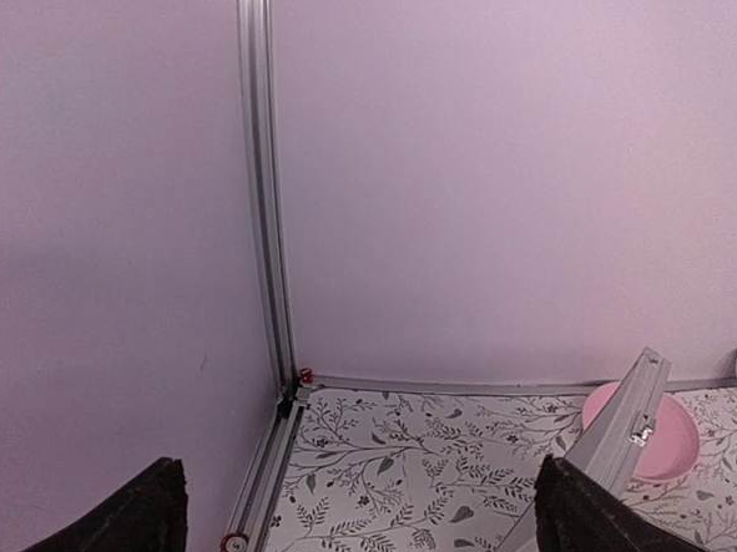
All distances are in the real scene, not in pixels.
(1) Length of the straight line joining the spot at pixel (627, 201) and the spot at pixel (369, 51)? No need to be exact. Say it as you would aloud.
Solution: Thirty-eight centimetres.
(2) I'd like the distance from the camera to the spot at pixel (720, 343). No need to be exact. Say it as you would aloud.
Solution: Fifty-eight centimetres.
(3) From the spot at pixel (112, 298), how far is the spot at pixel (720, 343)? No need to be exact. Say it as you would aloud.
Solution: Eighty-seven centimetres.
(4) Which has the larger distance to the camera, the spot at pixel (246, 439) or the spot at pixel (369, 51)?
Solution: The spot at pixel (246, 439).
(5) Tell me how far into the scene the spot at pixel (389, 56) sits, measured from the camera. No need to be exact. Say it as you would aloud.
Solution: Forty-five centimetres.
(6) Is the spot at pixel (627, 201) nearer than 28 centimetres to the camera or not? Yes or no?
Solution: No.
